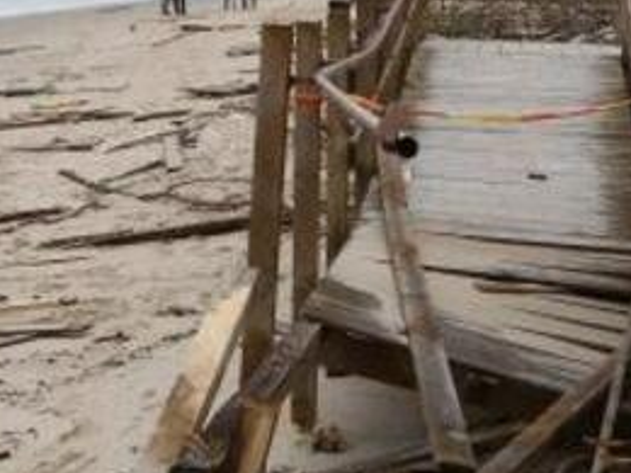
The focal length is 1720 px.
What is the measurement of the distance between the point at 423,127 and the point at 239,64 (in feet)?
37.3

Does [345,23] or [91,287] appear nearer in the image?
[345,23]

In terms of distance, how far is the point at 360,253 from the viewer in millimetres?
7996

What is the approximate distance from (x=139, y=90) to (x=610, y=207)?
38.4 feet

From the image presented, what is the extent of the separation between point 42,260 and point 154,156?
135 inches

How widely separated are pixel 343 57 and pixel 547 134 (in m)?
2.87

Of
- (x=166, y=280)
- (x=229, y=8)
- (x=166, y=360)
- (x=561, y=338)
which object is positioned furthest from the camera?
(x=229, y=8)

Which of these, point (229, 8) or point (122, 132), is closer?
point (122, 132)

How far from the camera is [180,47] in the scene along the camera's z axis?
960 inches

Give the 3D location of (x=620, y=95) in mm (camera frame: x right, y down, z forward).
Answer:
(2043, -944, 11485)

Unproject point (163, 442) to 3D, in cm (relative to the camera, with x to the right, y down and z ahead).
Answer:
(-46, 62, 516)

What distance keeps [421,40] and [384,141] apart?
27.9ft

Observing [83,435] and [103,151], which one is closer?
[83,435]

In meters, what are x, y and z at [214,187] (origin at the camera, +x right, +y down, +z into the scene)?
(-0.81, -0.39, 13.78)

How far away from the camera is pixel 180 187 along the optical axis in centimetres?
1388

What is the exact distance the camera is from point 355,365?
6899 millimetres

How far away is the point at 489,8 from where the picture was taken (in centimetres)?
1818

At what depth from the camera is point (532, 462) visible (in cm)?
599

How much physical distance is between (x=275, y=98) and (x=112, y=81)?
571 inches

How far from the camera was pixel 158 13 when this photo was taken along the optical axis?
116 ft

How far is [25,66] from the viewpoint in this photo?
24.6 metres

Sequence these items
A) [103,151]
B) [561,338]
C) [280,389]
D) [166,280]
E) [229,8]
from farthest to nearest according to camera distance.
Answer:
[229,8] > [103,151] > [166,280] > [561,338] > [280,389]

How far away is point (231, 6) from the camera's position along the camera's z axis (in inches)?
1425
